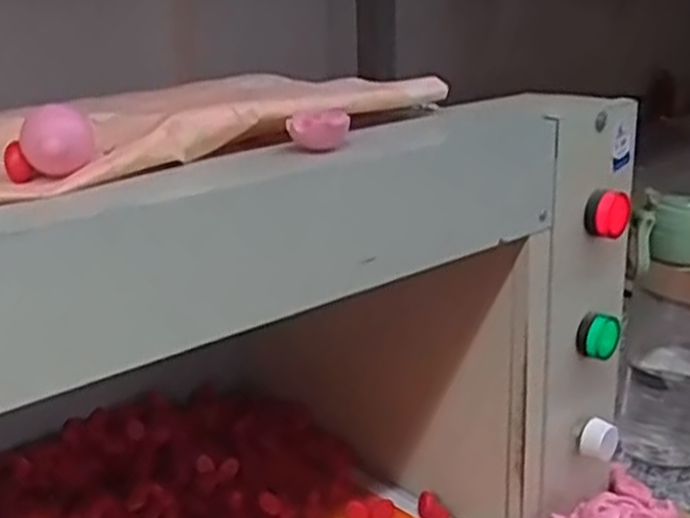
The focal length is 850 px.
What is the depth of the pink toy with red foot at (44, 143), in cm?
34.0
